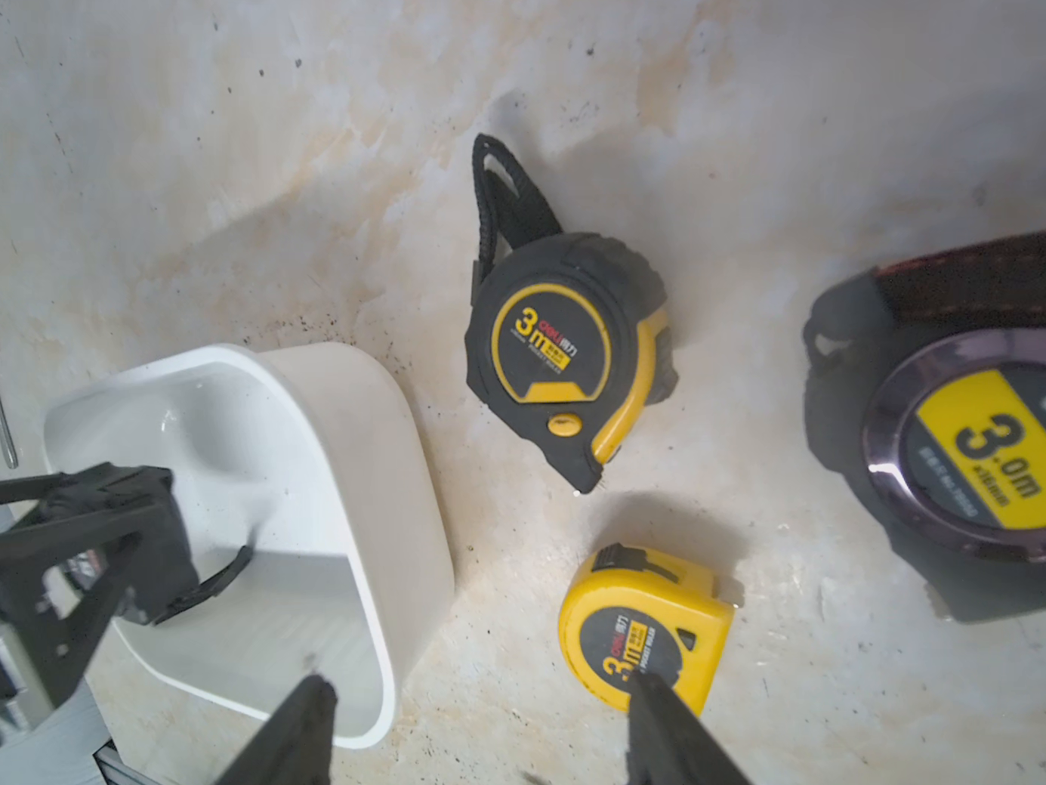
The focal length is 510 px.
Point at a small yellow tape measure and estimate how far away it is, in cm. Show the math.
Position in the image: (642, 616)
Opposite edges: (616, 707), (667, 555)
Apparent size = √((667 − 616)² + (707 − 555)²) = 160 px
True size ≈ 5.7 cm
Depth = focal length × true size ÷ apparent size = 510 × 5.7 ÷ 160 = 18.2 cm
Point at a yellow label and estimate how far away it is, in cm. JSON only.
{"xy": [974, 415], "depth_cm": 10.8}
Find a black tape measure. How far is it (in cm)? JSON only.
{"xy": [566, 339], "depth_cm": 14.9}
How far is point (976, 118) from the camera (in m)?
0.117
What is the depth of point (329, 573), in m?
0.296
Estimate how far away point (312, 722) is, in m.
0.082
